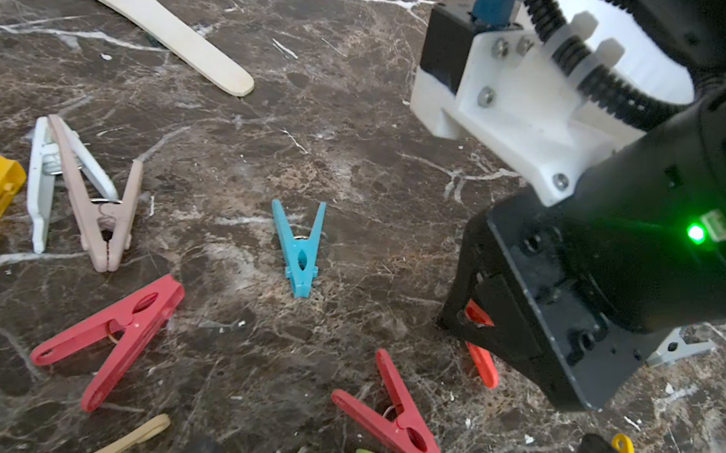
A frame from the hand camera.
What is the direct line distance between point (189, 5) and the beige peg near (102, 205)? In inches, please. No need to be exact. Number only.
8
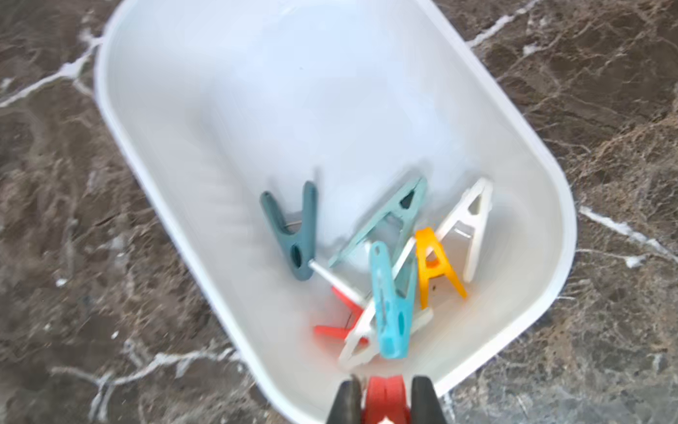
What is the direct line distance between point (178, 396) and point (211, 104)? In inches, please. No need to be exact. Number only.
7
